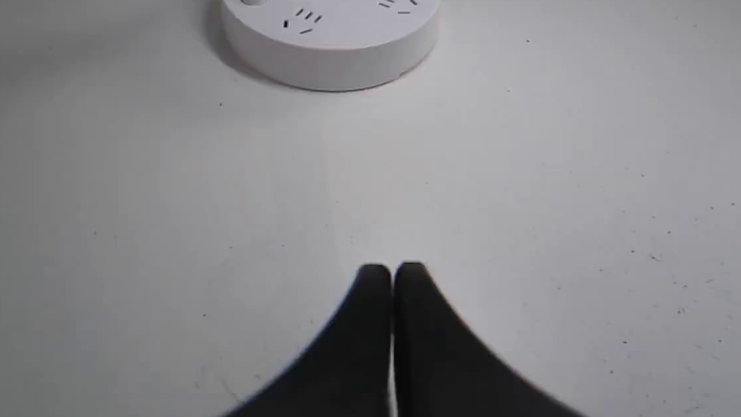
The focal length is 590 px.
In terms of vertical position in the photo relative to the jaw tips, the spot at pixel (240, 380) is further down.
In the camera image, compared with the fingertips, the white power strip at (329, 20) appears higher.
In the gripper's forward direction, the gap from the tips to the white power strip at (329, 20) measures 27 cm.
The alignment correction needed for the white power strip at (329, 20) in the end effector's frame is 3 cm to the left and 3 cm up.
